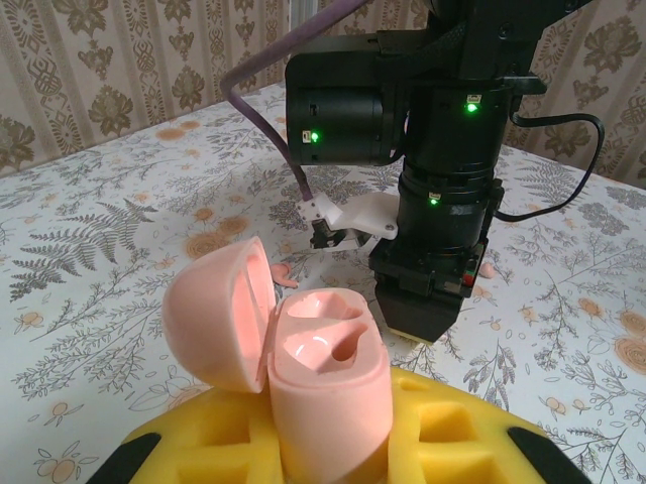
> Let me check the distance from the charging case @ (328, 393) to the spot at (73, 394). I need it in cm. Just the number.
28.5
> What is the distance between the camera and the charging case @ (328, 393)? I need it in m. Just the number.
0.056
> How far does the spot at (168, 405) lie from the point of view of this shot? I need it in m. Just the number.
0.266
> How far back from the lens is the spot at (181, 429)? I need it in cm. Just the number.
6.5
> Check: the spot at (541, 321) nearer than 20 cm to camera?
no
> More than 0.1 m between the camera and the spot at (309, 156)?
yes
